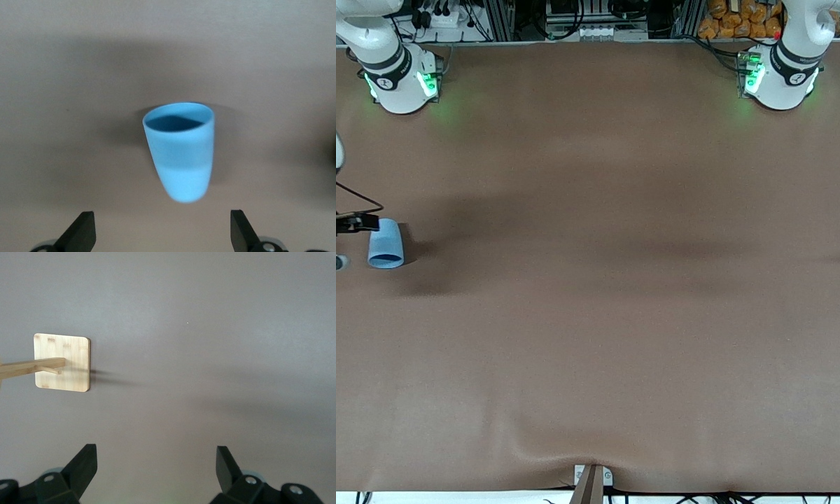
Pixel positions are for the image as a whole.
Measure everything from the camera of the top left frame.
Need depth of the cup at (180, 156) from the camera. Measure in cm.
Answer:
25
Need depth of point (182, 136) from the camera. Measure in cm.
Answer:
24
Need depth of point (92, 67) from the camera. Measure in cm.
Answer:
27
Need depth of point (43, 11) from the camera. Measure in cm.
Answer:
25
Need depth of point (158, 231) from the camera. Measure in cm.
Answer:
37
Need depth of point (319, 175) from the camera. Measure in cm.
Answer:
30
